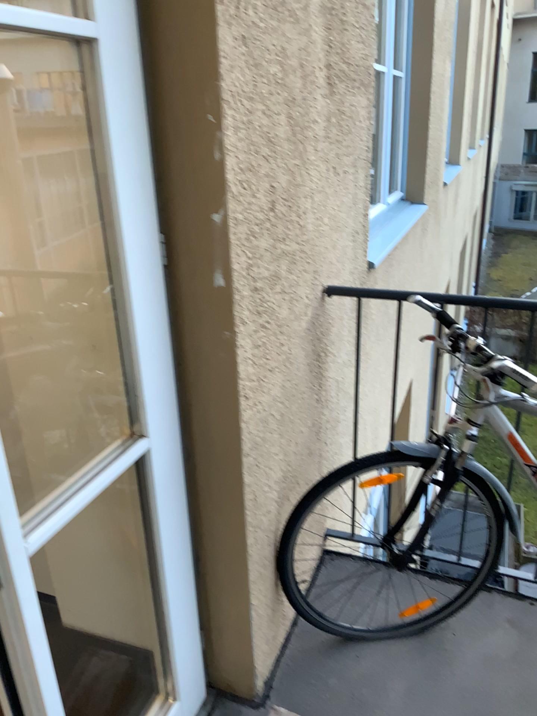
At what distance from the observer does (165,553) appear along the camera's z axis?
146 centimetres

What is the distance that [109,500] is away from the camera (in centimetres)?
172

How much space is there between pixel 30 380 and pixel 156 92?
3.13 ft

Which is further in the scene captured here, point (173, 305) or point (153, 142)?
point (173, 305)

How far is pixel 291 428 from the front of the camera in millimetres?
1840

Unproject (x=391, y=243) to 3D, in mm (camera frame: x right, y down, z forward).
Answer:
(724, -622, 3473)

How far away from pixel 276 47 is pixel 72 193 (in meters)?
0.60

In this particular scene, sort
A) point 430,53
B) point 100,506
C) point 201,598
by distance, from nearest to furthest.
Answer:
1. point 201,598
2. point 100,506
3. point 430,53

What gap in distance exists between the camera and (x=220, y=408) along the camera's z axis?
1398 millimetres

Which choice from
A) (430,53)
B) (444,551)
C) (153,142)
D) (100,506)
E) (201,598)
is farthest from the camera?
(430,53)

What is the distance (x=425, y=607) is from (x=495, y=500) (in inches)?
18.2

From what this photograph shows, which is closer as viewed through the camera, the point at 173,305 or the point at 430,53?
the point at 173,305

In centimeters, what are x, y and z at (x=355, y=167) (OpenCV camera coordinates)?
(34, -72, 234)

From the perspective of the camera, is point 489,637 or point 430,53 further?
point 430,53

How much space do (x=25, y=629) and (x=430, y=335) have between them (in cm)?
121

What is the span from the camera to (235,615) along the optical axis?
1647mm

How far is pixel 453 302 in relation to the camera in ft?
5.91

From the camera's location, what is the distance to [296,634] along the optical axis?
189 cm

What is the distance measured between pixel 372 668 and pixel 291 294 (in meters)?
1.14

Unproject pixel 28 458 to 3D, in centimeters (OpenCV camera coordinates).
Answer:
(-71, 32, 177)

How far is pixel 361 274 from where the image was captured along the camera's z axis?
8.43ft

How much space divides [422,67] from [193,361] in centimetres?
343

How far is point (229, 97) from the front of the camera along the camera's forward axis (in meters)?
1.20
